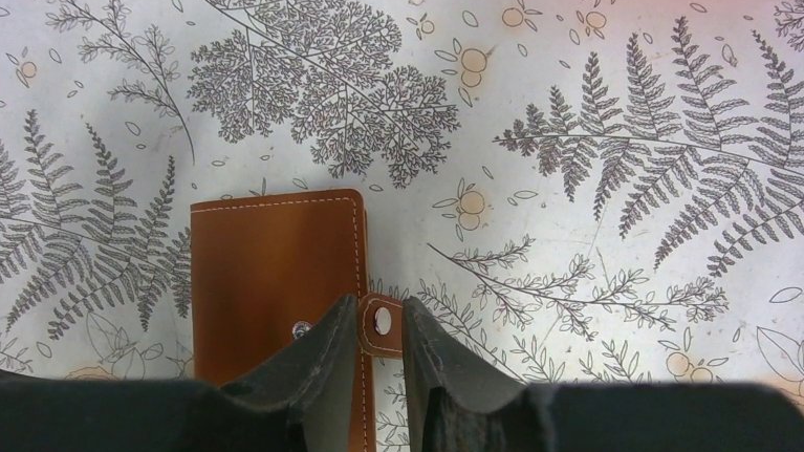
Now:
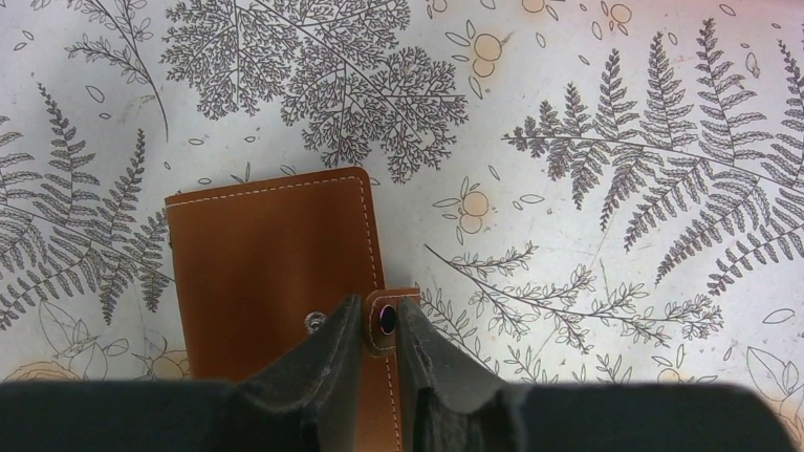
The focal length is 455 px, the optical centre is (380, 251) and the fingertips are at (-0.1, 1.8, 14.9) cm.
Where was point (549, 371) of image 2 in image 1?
[556, 359]
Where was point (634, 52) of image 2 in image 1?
[612, 53]
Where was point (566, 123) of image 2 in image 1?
[553, 122]
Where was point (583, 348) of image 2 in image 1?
[587, 335]
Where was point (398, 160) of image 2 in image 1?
[398, 167]
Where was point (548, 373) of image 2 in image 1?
[555, 361]
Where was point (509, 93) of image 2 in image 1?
[497, 100]
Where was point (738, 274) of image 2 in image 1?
[738, 255]
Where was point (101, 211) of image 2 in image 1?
[138, 229]
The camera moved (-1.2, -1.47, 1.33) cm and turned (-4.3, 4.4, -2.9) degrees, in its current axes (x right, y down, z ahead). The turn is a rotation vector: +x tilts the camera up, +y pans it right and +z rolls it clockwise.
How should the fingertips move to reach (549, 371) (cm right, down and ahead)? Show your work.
Match in image 1: (556, 359)
Lens distortion: small
Corrected for the turn = (556, 359) rotated by (4.3, -4.4, 2.9) degrees = (510, 329)
Disparity in y = 329 - 371 = -42 px
Pixels from centre = 329 - 251 = 78 px
Depth = (focal length · move down - pixels from centre · move ahead) / disparity = (455 · (-1.47) - 78 · 1.33) / (-42) = (-668.85 - 103.74) / (-42) = -772.59 / (-42) = 18.4 cm
Right of the camera = (x - centre x) · depth / focal length = (549 - 380) · 18.4 / 455 = 6.8 cm
Down from the camera = (y - centre y) · depth / focal length = (371 - 251) · 18.4 / 455 = 4.9 cm
From the fingertips = (right, down, depth) - fingertips = (6.8, 4.9, 18.4) - (-0.1, 1.8, 14.9) = (6.9, 3.1, 3.5) cm
Between the fingers? no
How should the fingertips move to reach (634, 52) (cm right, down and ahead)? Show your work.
Match in image 1: (612, 53)
Lens distortion: small
Corrected for the turn = (612, 53) rotated by (4.3, -4.4, 2.9) degrees = (587, 30)
Disparity in x = 587 - 634 = -47 px
Pixels from centre = 587 - 380 = 207 px
Depth = (focal length · move right - pixels from centre · move ahead) / disparity = (455 · (-1.2) - 207 · 1.33) / (-47) = (-546 - 275.31) / (-47) = -821.31 / (-47) = 17.5 cm
Right of the camera = (x - centre x) · depth / focal length = (634 - 380) · 17.5 / 455 = 9.8 cm
Down from the camera = (y - centre y) · depth / focal length = (52 - 251) · 17.5 / 455 = -7.7 cm
From the fingertips = (right, down, depth) - fingertips = (9.8, -7.7, 17.5) - (-0.1, 1.8, 14.9) = (9.9, -9.5, 2.6) cm
Between the fingers? no
